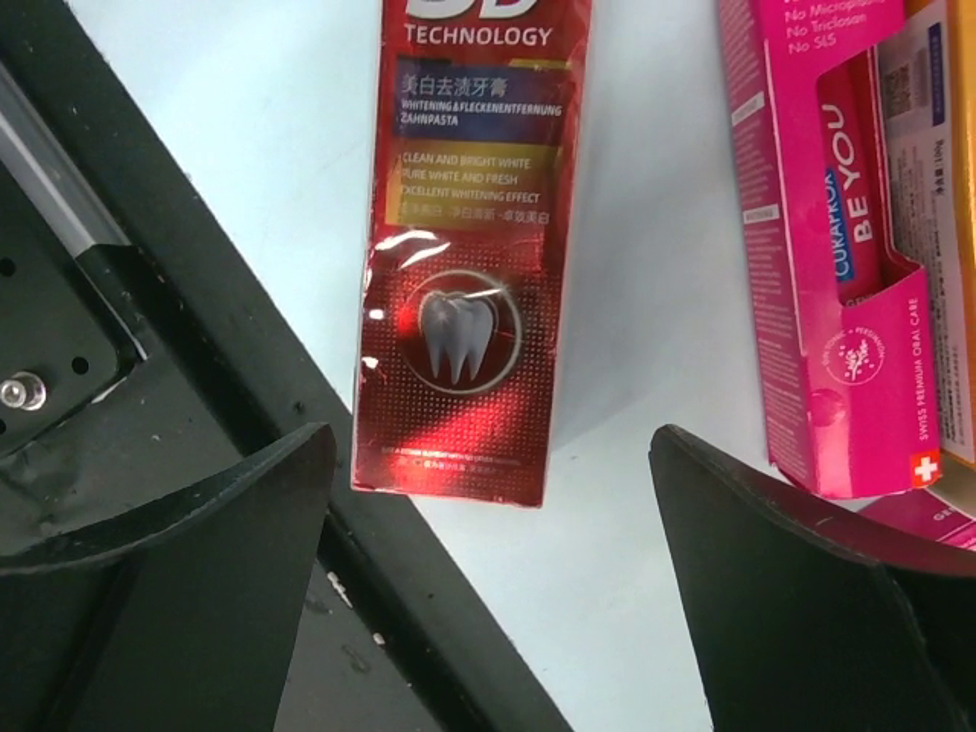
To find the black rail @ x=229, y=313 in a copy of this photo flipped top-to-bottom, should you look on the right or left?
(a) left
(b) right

a

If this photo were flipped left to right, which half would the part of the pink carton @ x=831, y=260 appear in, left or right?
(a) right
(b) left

b

